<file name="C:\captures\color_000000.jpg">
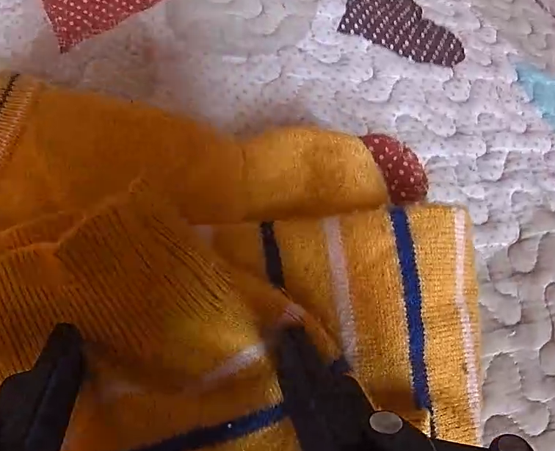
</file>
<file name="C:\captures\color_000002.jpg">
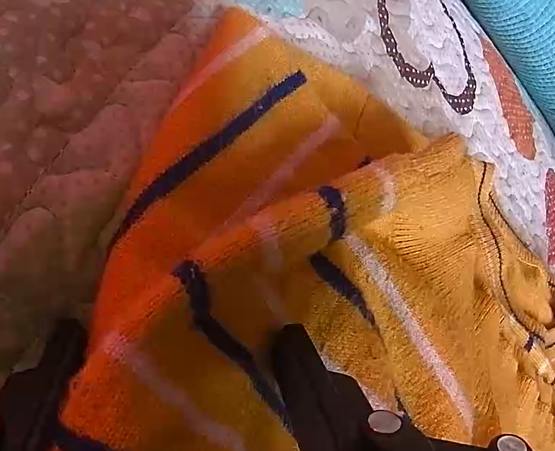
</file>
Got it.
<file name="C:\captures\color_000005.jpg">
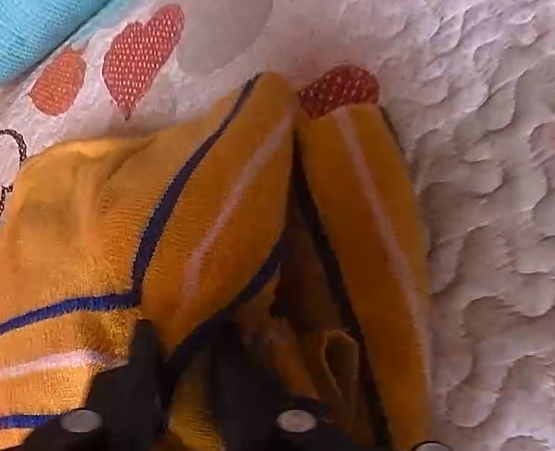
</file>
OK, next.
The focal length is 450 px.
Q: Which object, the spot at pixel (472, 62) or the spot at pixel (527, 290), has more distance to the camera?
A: the spot at pixel (472, 62)
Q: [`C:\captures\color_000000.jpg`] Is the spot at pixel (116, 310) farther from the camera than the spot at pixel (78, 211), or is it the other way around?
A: the spot at pixel (78, 211)
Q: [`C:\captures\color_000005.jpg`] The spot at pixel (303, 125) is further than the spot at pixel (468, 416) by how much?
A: 3cm
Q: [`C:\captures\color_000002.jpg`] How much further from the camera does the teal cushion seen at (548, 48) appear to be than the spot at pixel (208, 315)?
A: 25cm
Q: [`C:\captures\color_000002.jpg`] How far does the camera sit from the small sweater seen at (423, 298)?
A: 14cm
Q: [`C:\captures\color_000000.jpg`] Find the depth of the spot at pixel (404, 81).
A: 21cm
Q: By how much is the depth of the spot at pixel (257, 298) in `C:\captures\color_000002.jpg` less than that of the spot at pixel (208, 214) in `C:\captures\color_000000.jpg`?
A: 4cm
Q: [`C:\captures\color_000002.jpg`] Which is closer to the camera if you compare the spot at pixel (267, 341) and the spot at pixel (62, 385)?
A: the spot at pixel (62, 385)
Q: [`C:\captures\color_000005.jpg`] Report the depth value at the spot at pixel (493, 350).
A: 12cm
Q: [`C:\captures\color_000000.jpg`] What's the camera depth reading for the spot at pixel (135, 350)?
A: 11cm
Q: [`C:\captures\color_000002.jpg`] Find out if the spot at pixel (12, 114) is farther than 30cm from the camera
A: no
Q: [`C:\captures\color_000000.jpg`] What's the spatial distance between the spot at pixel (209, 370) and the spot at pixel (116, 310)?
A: 3cm
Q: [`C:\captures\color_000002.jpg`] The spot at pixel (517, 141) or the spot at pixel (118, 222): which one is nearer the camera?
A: the spot at pixel (118, 222)
